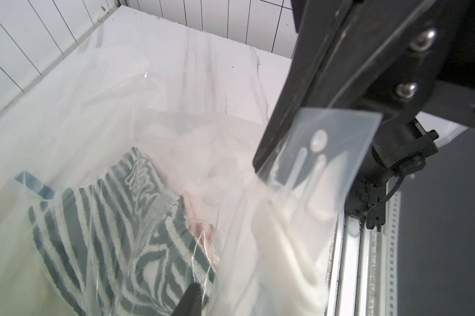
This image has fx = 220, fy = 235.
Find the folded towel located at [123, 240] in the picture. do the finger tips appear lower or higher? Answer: Lower
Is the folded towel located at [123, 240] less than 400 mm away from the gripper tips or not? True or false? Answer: True
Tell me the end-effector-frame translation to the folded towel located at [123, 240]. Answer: 165 mm to the left, then 174 mm down, then 204 mm forward
